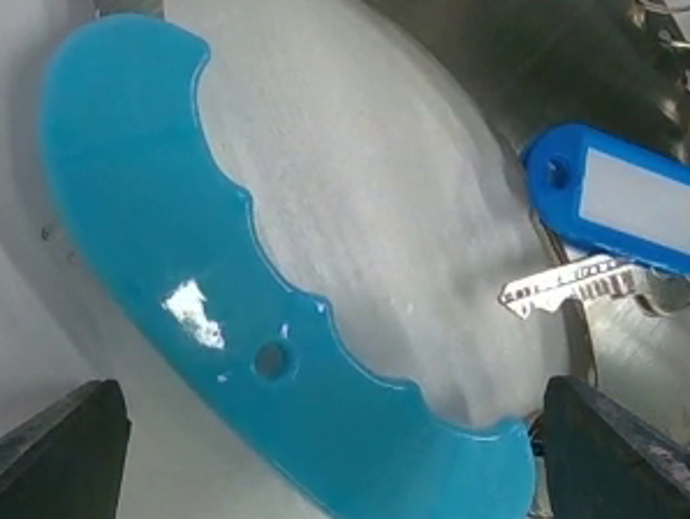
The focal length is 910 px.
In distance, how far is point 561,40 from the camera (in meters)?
0.18

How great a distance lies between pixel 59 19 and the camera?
0.14m

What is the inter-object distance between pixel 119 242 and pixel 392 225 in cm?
5.5

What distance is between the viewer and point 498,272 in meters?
0.18

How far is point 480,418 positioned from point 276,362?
0.179 ft

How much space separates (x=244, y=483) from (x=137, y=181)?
0.06 m

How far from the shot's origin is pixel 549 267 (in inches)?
7.12

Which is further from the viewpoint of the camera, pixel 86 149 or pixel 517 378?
pixel 517 378

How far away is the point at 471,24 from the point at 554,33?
0.02 m

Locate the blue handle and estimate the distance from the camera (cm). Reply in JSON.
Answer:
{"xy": [260, 353], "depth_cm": 14.4}

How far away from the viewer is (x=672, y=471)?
100mm

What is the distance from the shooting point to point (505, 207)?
0.18m

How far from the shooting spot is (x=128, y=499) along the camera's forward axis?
153 mm

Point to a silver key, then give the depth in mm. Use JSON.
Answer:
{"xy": [580, 281], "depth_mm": 176}

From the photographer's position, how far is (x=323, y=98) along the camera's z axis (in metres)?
0.16

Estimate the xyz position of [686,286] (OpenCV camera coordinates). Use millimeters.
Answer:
(70, 5, 185)

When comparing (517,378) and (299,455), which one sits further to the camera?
(517,378)

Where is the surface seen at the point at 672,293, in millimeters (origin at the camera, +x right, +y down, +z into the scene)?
(67, 7, 184)

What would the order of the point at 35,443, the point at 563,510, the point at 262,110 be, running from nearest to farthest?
the point at 35,443 < the point at 563,510 < the point at 262,110
